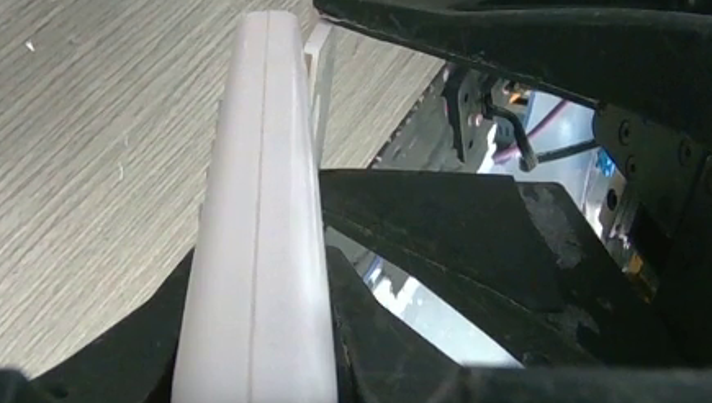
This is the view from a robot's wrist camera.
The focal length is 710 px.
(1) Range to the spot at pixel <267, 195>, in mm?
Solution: 97 mm
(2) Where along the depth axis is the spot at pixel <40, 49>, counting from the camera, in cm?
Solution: 19.2 cm
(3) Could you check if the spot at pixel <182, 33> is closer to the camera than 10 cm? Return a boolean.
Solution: false
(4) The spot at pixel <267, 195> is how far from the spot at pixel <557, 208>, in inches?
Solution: 4.7 in
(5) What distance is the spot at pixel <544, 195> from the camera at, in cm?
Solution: 20.2 cm
